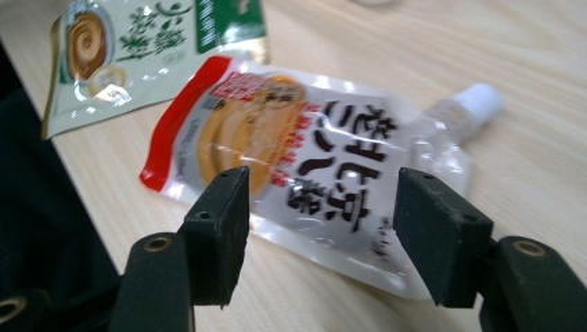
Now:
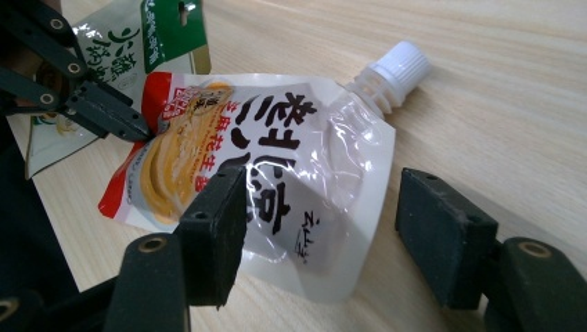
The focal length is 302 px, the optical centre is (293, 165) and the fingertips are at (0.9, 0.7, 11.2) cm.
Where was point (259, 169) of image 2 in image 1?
[344, 174]
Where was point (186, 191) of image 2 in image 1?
[257, 181]
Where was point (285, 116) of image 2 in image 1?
[371, 129]
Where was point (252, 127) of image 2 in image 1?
[337, 133]
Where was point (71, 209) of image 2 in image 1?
[102, 177]
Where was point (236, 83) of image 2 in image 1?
[304, 81]
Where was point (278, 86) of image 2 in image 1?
[353, 95]
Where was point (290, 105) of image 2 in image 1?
[373, 118]
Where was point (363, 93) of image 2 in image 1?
[445, 122]
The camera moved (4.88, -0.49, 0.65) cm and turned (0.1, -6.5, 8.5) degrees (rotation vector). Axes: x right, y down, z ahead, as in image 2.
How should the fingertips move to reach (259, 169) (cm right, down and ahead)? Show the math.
Match in image 1: (344, 174)
Lens distortion: small
With the camera's turn undone = (344, 174) rotated by (-0.1, 6.5, -8.5) degrees = (381, 164)
Disparity in x = 381 − 259 = 122 px
Pixels from centre = 381 − 293 = 88 px
Depth = (focal length × move right − pixels from centre × move ahead) ÷ disparity = (302 × 4.88 − 88 × 0.65) ÷ 122 = (1473.76 − 57.2) ÷ 122 = 1416.56 ÷ 122 = 11.6 cm
Right of the camera = (x − centre x) × depth ÷ focal length = (259 − 293) × 11.6 ÷ 302 = -1.3 cm
Down from the camera = (y − centre y) × depth ÷ focal length = (169 − 165) × 11.6 ÷ 302 = 0.2 cm
From the fingertips = (right, down, depth) − fingertips = (-1.3, 0.2, 11.6) − (0.9, 0.7, 11.2) = (-2.2, -0.5, 0.4) cm
Is that point where the fingertips would close? maybe
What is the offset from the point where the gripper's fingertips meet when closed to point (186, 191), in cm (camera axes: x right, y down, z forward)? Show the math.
Match in image 1: (257, 181)
Lens distortion: small
With the camera's turn undone = (257, 181) rotated by (-0.1, 6.5, -8.5) degrees = (294, 184)
Disparity in x = 294 − 186 = 108 px
Pixels from centre = 294 − 293 = 1 px
Depth = (focal length × move right − pixels from centre × move ahead) ÷ disparity = (302 × 4.88 − 1 × 0.65) ÷ 108 = (1473.76 − 0.65) ÷ 108 = 1473.11 ÷ 108 = 13.6 cm
Right of the camera = (x − centre x) × depth ÷ focal length = (186 − 293) × 13.6 ÷ 302 = -4.8 cm
Down from the camera = (y − centre y) × depth ÷ focal length = (191 − 165) × 13.6 ÷ 302 = 1.2 cm
From the fingertips = (right, down, depth) − fingertips = (-4.8, 1.2, 13.6) − (0.9, 0.7, 11.2) = (-5.7, 0.5, 2.4) cm
Is that point where the fingertips would close? no
